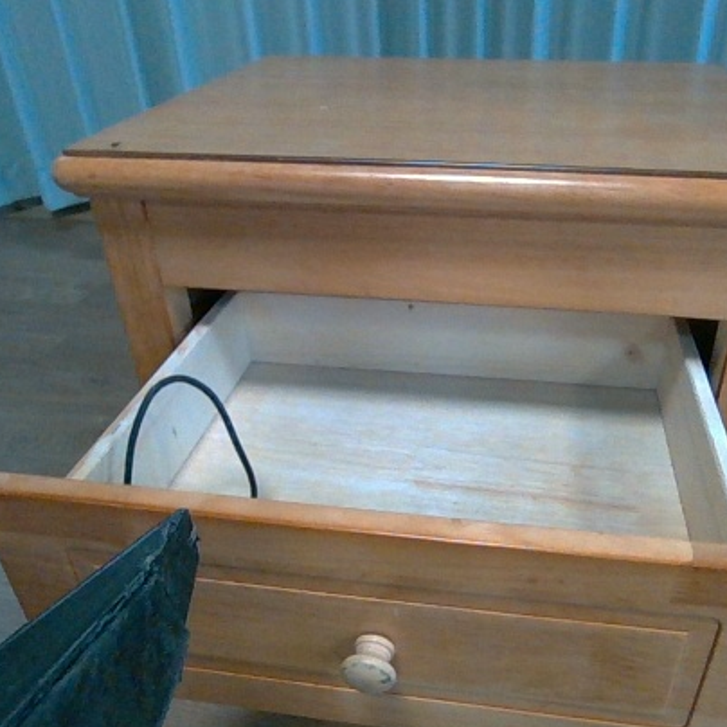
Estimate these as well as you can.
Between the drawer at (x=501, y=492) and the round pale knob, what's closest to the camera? the round pale knob
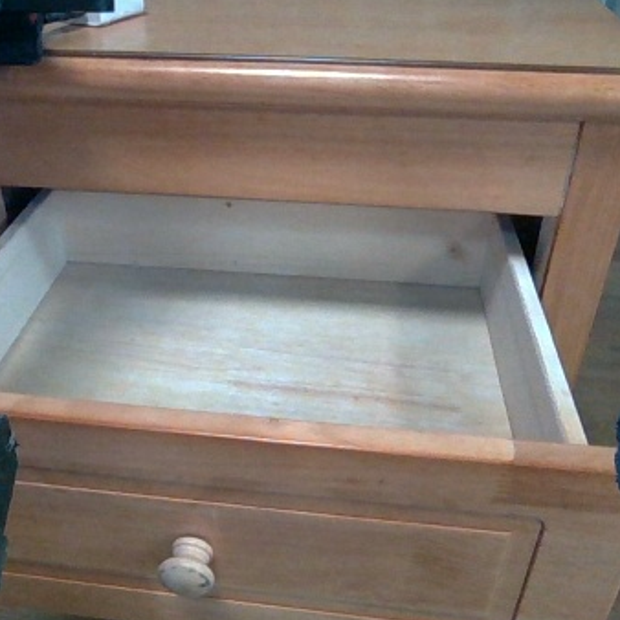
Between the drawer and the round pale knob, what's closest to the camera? the round pale knob
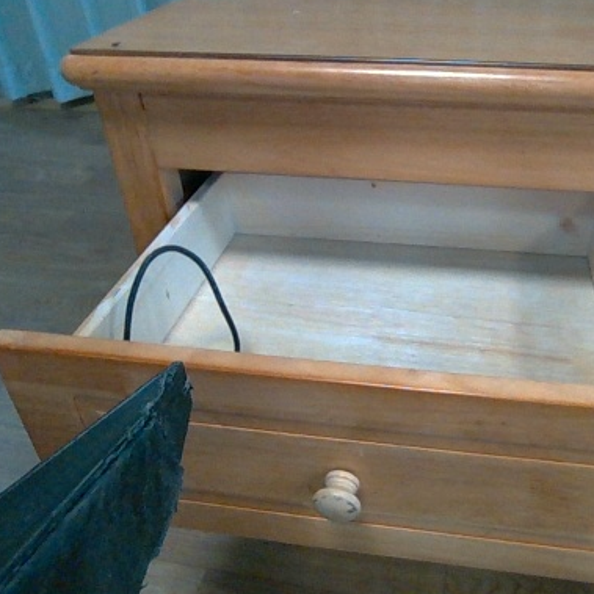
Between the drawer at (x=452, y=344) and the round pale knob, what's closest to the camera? the round pale knob
